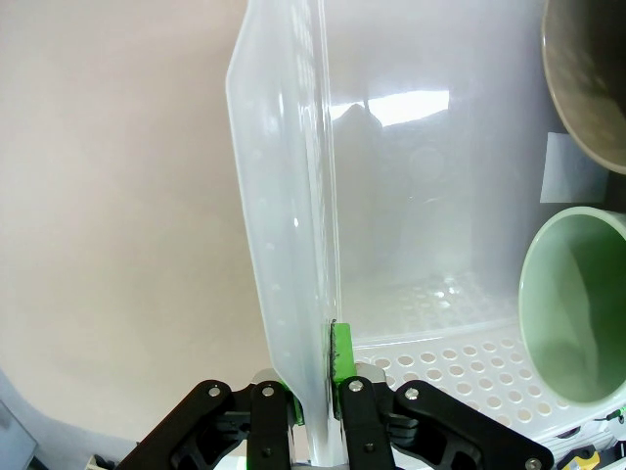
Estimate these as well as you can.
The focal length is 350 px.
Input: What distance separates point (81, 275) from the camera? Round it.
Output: 8 inches
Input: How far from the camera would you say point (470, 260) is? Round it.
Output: 8 inches
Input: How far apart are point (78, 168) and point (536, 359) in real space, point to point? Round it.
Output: 11 inches
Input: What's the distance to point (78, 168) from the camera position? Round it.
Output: 7 inches
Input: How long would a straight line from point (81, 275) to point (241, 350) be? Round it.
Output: 5 inches
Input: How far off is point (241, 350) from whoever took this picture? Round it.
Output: 9 inches
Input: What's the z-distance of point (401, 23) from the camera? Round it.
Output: 5 inches
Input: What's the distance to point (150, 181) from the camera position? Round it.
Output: 7 inches
